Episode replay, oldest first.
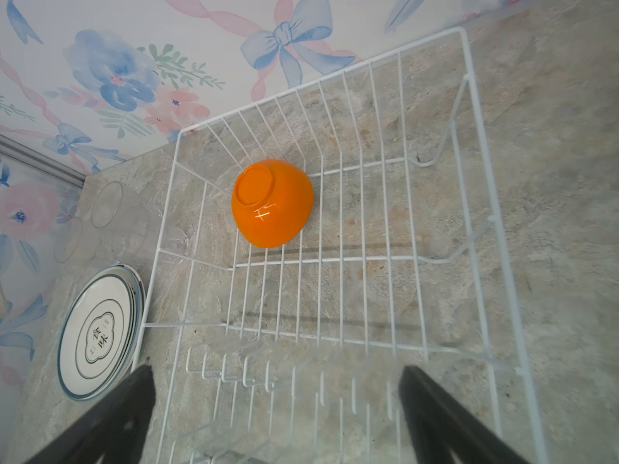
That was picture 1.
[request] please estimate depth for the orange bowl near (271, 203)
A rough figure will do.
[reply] 12 in
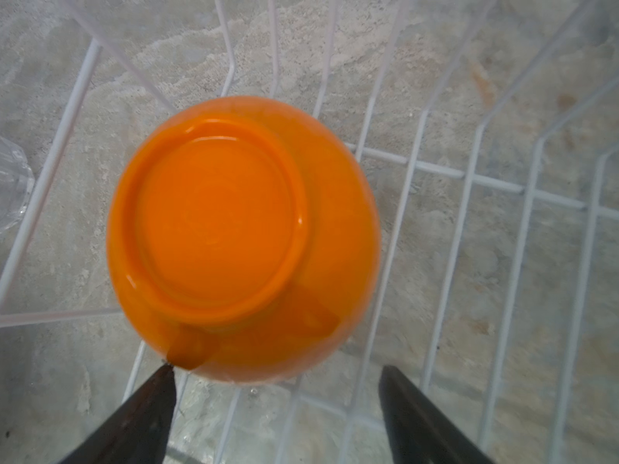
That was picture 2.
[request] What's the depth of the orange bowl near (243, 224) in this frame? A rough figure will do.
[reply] 3 in
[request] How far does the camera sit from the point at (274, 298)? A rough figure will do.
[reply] 3 in
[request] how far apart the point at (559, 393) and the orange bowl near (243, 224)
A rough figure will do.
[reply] 7 in
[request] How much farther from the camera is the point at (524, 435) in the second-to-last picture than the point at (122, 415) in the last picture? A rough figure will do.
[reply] 7 in
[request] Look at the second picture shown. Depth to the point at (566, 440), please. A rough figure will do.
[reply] 5 in
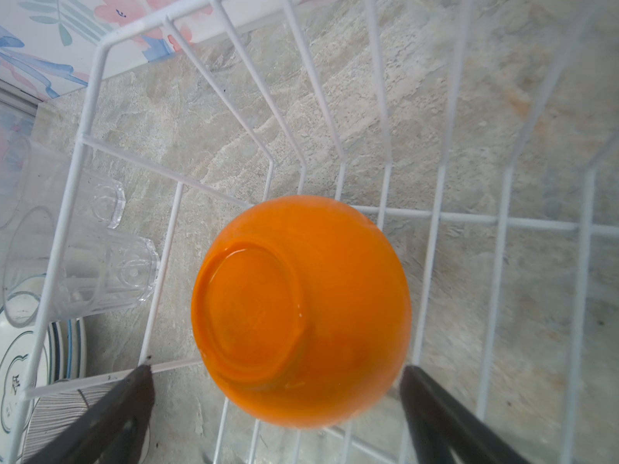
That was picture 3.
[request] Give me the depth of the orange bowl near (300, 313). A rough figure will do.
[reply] 4 in
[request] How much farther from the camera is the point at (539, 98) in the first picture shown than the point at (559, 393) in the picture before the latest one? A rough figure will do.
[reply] 7 in
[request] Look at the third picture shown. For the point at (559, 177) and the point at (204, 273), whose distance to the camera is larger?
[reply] the point at (559, 177)
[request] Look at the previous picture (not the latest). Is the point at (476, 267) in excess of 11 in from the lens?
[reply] no
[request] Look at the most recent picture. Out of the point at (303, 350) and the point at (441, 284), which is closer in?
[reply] the point at (303, 350)
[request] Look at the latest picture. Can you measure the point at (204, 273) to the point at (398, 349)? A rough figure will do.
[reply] 3 in
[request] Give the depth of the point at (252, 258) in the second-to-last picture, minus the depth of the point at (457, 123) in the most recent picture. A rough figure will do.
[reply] -4 in
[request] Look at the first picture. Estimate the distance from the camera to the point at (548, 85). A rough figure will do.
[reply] 12 in
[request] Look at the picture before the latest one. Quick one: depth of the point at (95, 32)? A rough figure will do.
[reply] 7 in
